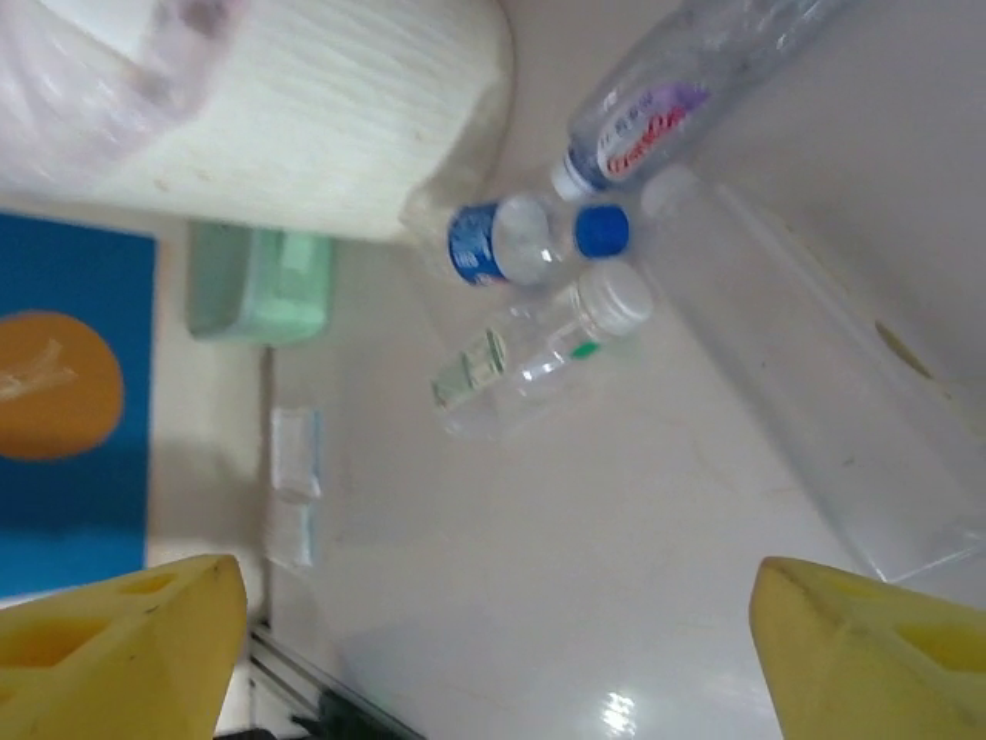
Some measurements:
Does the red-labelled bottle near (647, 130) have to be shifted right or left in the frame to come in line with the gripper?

left

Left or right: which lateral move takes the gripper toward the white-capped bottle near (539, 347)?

right

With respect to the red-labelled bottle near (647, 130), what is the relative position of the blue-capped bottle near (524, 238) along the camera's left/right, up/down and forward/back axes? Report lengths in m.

left: 0.058, down: 0.040, forward: 0.065

